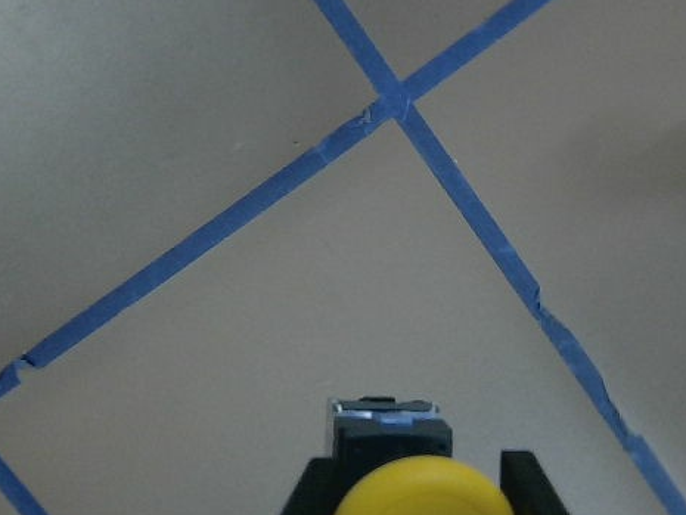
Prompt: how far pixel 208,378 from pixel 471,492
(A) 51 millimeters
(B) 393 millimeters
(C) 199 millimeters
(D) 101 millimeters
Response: C

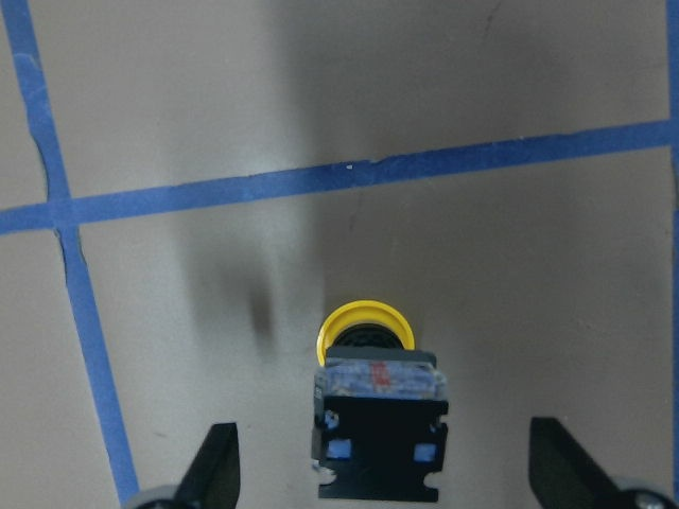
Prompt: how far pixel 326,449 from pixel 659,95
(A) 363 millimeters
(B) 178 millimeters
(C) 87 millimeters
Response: B

